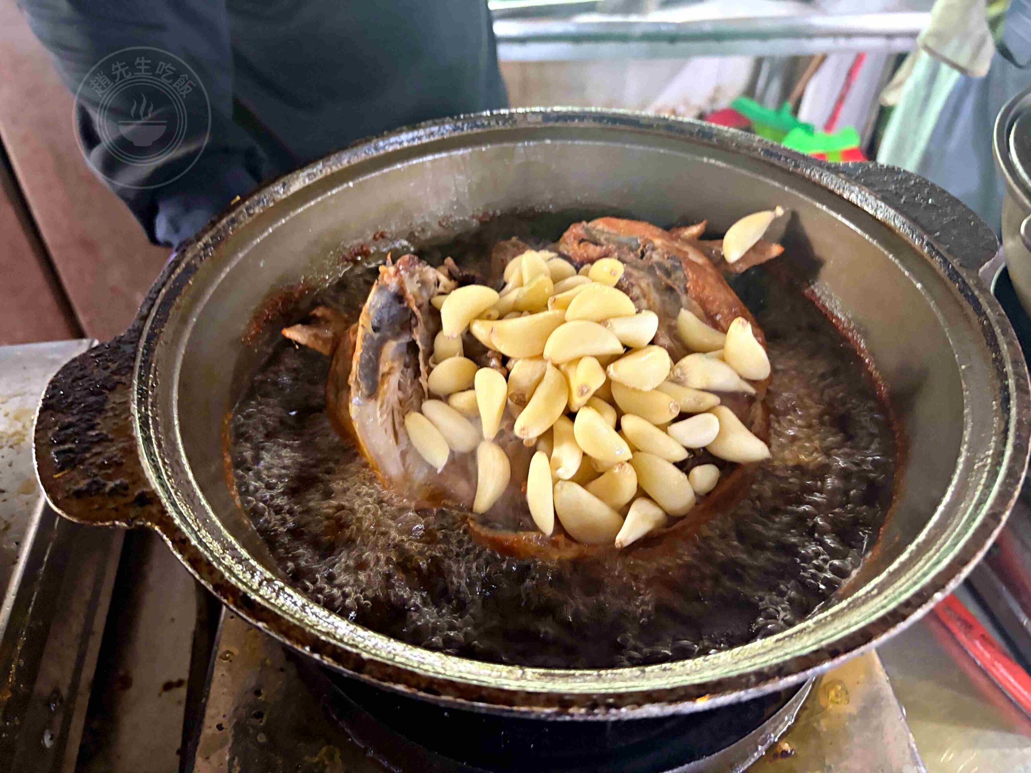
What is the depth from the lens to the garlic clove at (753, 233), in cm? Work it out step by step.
Opposite edges: (725, 259), (780, 206)
Actual size parallel to the image plane ≈ 3.9 cm
Apparent size = √((780 − 725)² + (259 − 206)²) = 76 px
Focal length ≈ 770 px
Distance = focal length × actual size ÷ apparent size = 770 × 3.9 ÷ 76 = 39.5 cm
